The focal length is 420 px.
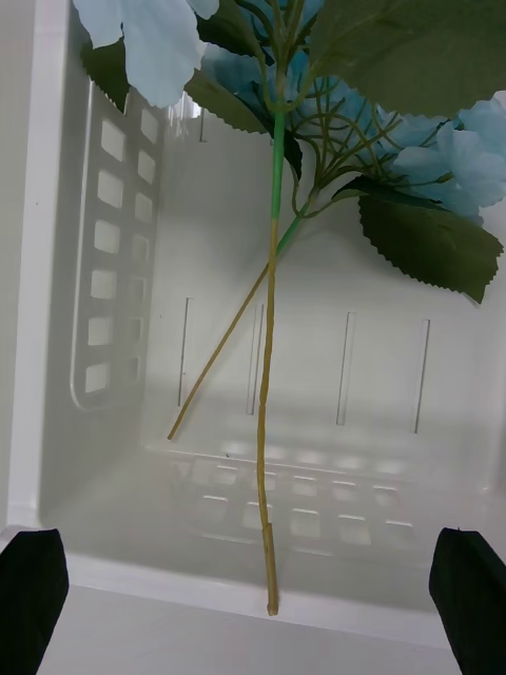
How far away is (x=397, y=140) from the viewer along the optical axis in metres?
0.216

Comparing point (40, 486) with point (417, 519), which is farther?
point (417, 519)

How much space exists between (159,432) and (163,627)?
0.495ft

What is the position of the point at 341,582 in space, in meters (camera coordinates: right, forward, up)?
(0.039, 0.175, -0.105)

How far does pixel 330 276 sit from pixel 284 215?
0.163 feet

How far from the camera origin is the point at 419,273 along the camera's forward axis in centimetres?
25.9

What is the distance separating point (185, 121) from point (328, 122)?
0.097 m

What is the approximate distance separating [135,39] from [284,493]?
227mm

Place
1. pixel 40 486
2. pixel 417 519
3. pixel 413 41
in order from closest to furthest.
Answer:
pixel 413 41
pixel 40 486
pixel 417 519

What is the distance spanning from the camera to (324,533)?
0.209 meters

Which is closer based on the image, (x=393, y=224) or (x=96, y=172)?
(x=96, y=172)

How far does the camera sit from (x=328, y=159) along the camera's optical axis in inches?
10.04

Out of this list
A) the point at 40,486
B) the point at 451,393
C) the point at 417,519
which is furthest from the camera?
the point at 451,393

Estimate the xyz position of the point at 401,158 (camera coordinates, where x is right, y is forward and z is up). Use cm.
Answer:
(7.8, 21.3, 9.3)

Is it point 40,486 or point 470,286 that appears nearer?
point 40,486

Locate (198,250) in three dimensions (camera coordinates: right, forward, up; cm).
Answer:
(-3.5, 27.7, 5.8)

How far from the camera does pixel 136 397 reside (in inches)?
10.80

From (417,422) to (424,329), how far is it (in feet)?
0.197

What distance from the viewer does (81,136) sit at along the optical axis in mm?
189

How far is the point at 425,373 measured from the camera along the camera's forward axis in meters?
0.265

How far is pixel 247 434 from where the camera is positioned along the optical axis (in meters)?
0.279

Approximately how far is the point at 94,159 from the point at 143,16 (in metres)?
0.085

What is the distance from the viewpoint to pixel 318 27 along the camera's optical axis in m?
0.150
